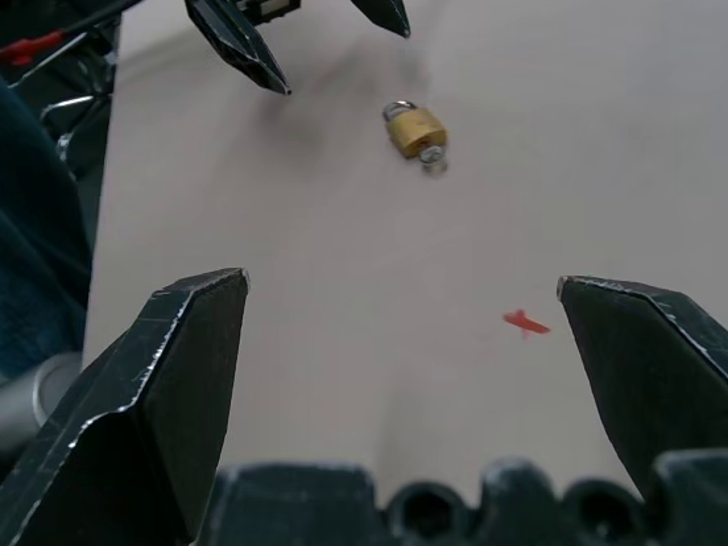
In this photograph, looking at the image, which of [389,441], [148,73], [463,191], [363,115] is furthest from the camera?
[148,73]

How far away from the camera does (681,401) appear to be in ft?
0.222

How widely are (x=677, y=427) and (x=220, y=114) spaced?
0.966 ft

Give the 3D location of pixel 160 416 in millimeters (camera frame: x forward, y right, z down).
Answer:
(62, -24, 17)

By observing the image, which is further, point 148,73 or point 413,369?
point 148,73

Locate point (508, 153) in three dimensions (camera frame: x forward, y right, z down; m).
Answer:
(0.244, 0.069, -0.057)

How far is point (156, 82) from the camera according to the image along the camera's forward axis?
0.346m

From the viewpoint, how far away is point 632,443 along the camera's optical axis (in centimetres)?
7.9

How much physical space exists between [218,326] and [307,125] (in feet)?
0.721

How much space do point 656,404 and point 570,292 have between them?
0.029 meters

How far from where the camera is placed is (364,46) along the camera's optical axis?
0.326 meters

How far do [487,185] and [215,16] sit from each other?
0.495 feet

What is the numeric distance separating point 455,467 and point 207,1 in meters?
0.232

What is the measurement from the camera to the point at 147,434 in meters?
0.060

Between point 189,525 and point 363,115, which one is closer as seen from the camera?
point 189,525

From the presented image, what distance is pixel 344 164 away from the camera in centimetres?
26.0

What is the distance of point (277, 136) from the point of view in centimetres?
28.4

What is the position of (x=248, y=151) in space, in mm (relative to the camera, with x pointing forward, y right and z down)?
(281, -62, -67)

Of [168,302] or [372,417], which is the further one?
[372,417]

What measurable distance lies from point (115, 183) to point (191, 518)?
0.852ft

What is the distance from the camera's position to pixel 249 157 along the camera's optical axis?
0.277 metres

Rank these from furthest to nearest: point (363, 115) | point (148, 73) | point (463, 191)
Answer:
1. point (148, 73)
2. point (363, 115)
3. point (463, 191)

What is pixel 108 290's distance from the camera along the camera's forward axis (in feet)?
0.782
